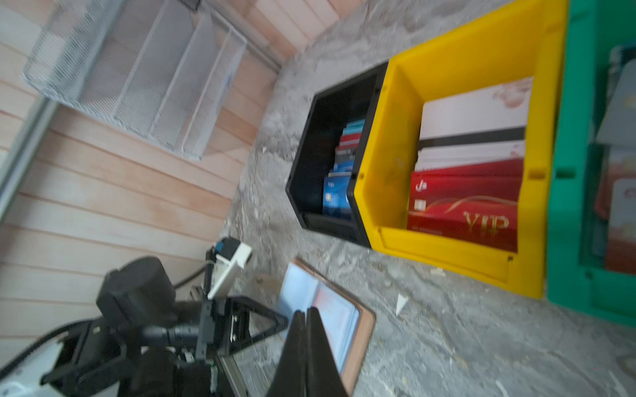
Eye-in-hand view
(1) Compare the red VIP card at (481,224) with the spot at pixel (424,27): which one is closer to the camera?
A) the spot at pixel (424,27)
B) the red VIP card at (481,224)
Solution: B
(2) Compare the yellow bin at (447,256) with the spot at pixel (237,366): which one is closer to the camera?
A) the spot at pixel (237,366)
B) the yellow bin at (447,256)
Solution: B
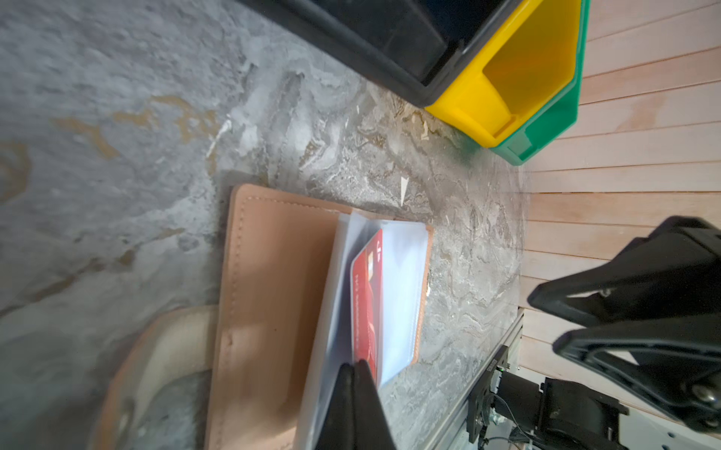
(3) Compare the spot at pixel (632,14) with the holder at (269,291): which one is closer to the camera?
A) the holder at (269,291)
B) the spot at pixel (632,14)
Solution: A
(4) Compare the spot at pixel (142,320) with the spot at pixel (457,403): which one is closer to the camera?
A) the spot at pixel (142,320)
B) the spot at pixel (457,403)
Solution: A
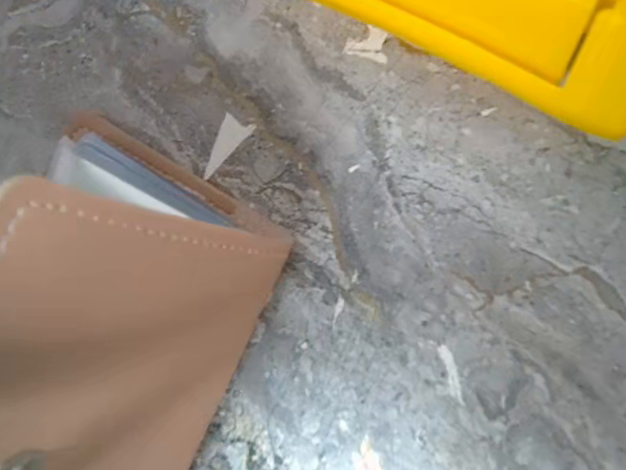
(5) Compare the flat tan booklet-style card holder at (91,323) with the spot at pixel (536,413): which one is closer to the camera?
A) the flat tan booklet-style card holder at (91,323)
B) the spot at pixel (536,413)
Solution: A
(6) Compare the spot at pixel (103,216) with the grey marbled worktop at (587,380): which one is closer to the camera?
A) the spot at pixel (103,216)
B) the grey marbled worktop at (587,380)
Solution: A
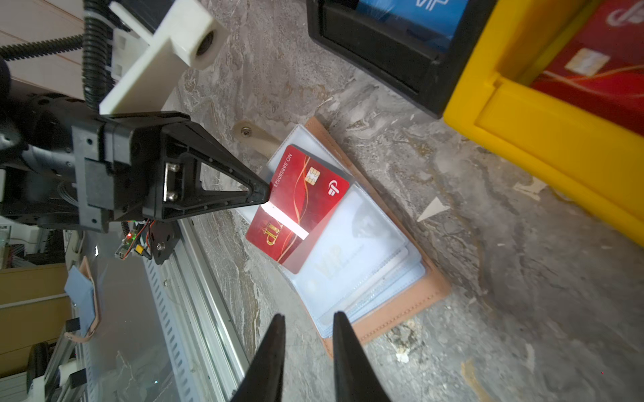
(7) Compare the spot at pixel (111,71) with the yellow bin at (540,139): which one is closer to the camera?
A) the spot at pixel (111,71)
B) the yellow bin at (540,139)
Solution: B
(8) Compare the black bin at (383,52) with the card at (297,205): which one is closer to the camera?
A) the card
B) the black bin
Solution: B
